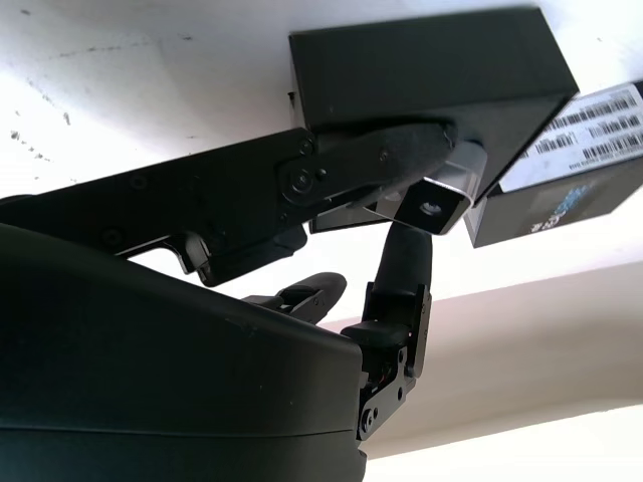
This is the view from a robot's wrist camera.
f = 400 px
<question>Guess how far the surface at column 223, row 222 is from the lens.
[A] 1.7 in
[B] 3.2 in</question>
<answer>[B]</answer>
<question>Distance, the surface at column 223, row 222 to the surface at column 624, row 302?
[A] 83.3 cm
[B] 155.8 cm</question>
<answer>[A]</answer>
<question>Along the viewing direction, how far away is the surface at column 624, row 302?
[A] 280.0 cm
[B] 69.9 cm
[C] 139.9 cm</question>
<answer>[B]</answer>
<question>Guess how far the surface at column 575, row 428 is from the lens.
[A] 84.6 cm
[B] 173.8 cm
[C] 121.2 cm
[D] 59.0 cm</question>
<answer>[D]</answer>
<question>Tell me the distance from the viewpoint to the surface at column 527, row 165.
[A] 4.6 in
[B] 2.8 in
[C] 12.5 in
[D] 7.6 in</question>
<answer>[D]</answer>
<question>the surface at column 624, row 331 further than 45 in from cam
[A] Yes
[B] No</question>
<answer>[B]</answer>
